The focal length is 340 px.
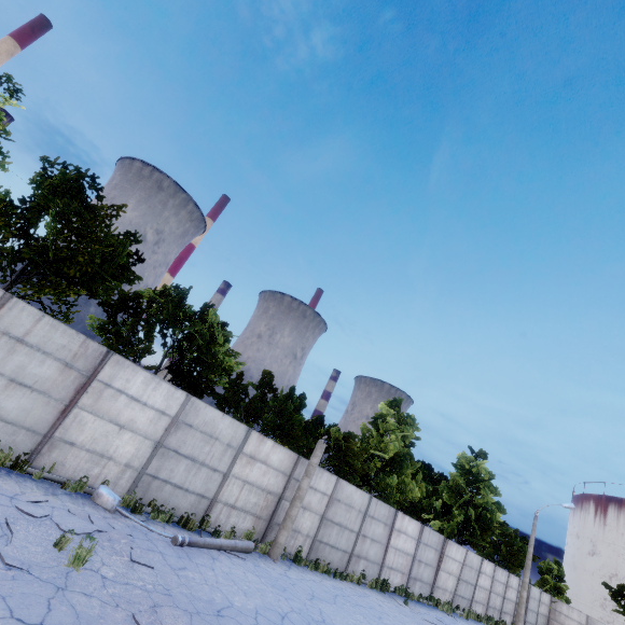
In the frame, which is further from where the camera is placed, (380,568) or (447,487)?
(447,487)

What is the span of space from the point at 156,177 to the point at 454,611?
277 feet

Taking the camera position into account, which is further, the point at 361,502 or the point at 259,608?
the point at 361,502

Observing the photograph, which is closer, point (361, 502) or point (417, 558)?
point (361, 502)

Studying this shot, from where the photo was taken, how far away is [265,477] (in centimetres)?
1437

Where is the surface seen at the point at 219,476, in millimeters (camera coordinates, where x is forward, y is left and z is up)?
(13081, 3543, -6235)

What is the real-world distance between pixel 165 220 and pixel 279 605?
79969mm

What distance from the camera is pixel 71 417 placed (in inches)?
400

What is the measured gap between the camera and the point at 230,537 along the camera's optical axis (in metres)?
12.4

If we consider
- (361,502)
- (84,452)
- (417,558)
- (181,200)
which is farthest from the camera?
(181,200)

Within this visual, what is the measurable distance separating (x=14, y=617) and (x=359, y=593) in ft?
47.5

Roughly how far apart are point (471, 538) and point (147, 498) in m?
26.7

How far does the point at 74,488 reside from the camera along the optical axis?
9559 mm

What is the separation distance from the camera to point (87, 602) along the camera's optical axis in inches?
220

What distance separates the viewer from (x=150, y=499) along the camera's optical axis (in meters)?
11.5

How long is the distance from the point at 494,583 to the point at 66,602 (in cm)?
3264

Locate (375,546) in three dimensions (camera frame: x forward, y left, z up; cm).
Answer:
(1864, -336, -1257)

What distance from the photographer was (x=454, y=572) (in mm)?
23204

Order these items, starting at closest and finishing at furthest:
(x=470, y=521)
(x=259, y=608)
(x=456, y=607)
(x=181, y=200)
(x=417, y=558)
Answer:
(x=259, y=608) → (x=417, y=558) → (x=456, y=607) → (x=470, y=521) → (x=181, y=200)

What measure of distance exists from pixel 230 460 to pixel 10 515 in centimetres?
731

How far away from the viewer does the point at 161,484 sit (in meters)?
11.7

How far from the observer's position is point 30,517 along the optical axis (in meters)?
7.17

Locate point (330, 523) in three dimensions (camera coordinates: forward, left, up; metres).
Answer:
(16.54, -0.83, -10.05)
